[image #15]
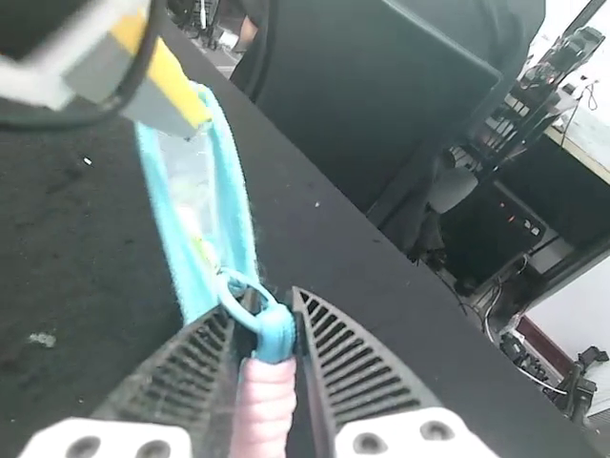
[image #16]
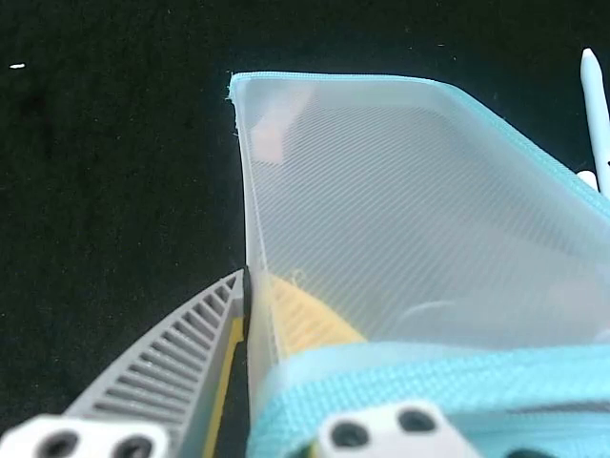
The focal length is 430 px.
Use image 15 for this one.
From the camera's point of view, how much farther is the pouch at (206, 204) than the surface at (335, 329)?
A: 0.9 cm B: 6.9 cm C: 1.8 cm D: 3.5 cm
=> D
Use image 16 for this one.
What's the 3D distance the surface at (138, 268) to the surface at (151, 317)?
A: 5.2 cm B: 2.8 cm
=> B
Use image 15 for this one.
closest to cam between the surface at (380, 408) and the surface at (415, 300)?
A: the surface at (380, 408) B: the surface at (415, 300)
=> A
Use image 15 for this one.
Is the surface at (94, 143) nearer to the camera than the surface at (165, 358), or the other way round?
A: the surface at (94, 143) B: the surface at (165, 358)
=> B
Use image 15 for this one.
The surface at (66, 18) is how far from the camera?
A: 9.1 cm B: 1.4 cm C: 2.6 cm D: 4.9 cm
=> A
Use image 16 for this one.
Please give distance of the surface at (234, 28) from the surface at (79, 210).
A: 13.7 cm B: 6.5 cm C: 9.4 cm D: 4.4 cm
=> A
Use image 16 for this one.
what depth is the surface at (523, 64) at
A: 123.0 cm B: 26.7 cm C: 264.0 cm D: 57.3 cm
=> B
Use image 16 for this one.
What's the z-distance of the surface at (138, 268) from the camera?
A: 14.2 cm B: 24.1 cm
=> B
